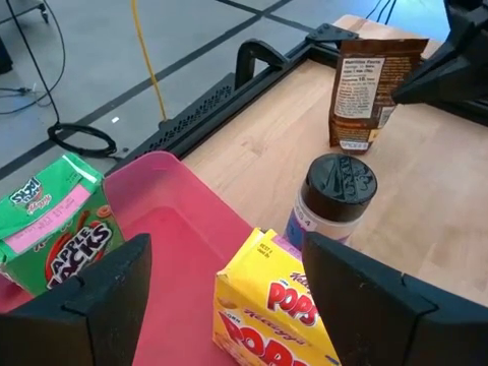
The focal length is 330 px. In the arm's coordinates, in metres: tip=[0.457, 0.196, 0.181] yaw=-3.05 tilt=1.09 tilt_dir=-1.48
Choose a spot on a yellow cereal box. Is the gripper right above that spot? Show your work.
Yellow cereal box: at (275, 315)
Going straight down, the gripper lands: below the picture
Offset right in the picture ~ 0.027 m
Offset up in the picture ~ -0.001 m
Picture right, in the arm's axes = (cos(yaw), sin(yaw)) = (cos(-3.05), sin(-3.05)) = (-0.996, -0.091)
Picture up, in the arm's axes = (-sin(yaw), cos(yaw)) = (0.091, -0.996)
Move = offset right * picture right + offset up * picture up = 0.027 * (-0.996, -0.091) + (-0.001) * (0.091, -0.996) = (-0.027, -0.001) m
Target = tip + move = (0.457, 0.196) + (-0.027, -0.001) = (0.430, 0.195) m
Length of the move = sqrt((-0.027)**2 + (-0.001)**2) = 0.027 m
Lined up (within 0.02 m)? 0.027 >= 0.02, so no
